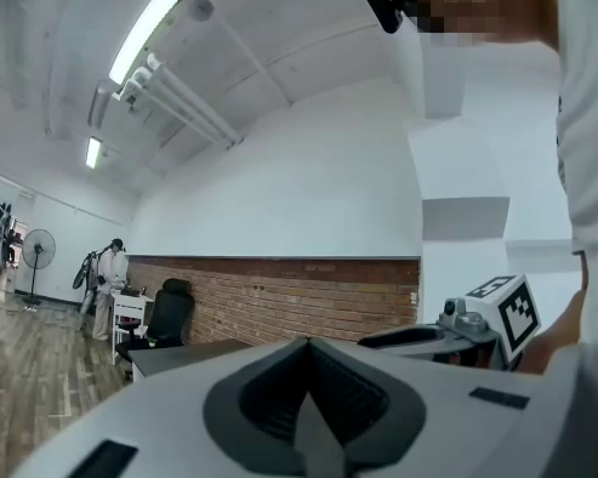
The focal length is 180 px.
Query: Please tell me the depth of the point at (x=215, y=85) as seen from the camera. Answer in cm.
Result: Approximately 156.4 cm.
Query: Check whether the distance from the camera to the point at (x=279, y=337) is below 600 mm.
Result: No
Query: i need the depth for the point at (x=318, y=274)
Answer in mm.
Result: Estimated at 1174 mm.
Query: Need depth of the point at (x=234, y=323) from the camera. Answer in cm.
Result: Roughly 139.0 cm.
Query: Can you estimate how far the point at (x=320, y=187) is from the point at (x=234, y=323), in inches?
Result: approx 49.7 in
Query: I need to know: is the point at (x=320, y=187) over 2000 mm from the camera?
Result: No
